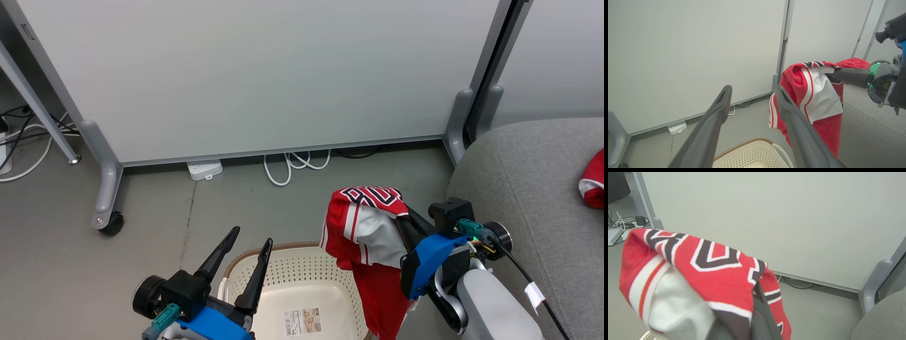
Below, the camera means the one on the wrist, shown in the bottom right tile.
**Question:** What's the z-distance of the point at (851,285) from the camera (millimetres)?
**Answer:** 683 mm from the camera.

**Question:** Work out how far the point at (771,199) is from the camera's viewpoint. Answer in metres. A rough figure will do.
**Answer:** Its depth is about 0.58 m.

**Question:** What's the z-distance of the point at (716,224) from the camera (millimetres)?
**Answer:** I'd estimate 692 mm.

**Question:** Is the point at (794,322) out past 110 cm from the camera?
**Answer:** No.

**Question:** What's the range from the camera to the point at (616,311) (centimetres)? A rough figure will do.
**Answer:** Somewhere near 61 cm.

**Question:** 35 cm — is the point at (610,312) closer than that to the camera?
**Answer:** No.

